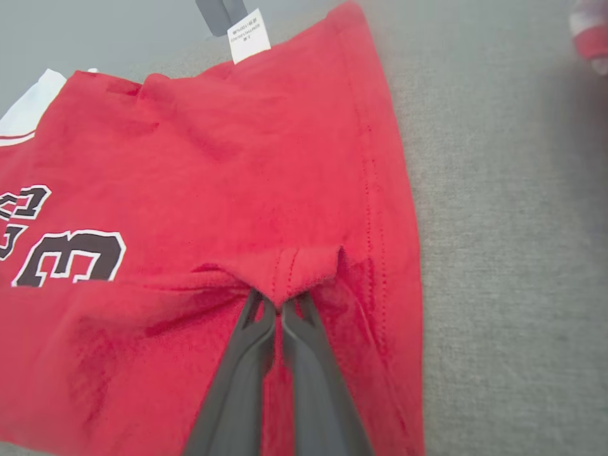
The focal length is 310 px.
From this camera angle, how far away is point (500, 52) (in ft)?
0.532

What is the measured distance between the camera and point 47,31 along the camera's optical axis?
20.52 inches

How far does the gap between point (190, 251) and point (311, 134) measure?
0.266 ft

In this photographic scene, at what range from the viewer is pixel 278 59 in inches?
7.31

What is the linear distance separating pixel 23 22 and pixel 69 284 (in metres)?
0.686

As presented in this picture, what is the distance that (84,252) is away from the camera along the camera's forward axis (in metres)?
0.152

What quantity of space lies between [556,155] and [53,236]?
246mm

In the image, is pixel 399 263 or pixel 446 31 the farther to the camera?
pixel 446 31

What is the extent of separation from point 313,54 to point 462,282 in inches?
5.81

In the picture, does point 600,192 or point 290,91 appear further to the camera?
point 290,91

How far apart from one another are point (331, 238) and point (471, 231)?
0.049 meters

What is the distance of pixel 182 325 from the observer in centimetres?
11.7

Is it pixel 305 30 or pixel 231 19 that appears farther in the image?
pixel 231 19

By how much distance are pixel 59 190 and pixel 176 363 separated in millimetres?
149

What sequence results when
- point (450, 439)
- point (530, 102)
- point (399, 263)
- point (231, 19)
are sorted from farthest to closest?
point (231, 19), point (530, 102), point (399, 263), point (450, 439)

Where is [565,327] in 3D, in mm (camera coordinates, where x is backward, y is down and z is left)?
(-96, 29, -76)

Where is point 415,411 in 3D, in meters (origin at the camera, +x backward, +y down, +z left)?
(-0.092, 0.053, -0.032)

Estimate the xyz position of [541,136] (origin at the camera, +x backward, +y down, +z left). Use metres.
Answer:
(-0.130, -0.036, -0.094)

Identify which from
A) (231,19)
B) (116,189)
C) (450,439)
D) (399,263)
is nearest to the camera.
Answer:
(450,439)

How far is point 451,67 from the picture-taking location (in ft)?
0.542

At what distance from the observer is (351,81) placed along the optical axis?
164mm

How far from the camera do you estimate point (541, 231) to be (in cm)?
11.1

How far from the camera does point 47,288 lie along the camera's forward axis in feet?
0.468
